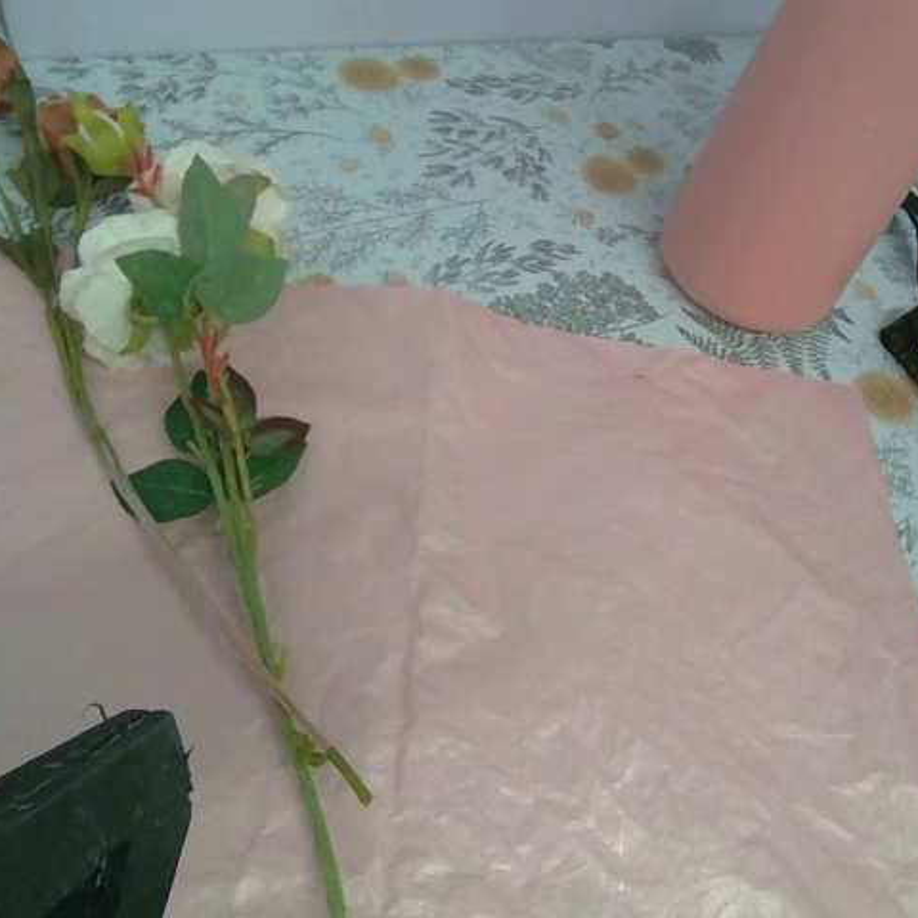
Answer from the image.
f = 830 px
If this shot were displayed mirrored, like a selfie preview, is the vase on the right or left of the fuzzy green leaf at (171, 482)?
=> Left
If this image were split down the middle into two tiles, which tile would lack the vase, right or left?
=> Left
If the robot was trying to centre the fuzzy green leaf, did its aim overshoot to the right?
=> Yes
If a level laser beam moves upward across the image from its bottom, which of the fuzzy green leaf or the vase does it cross first?
=> The fuzzy green leaf
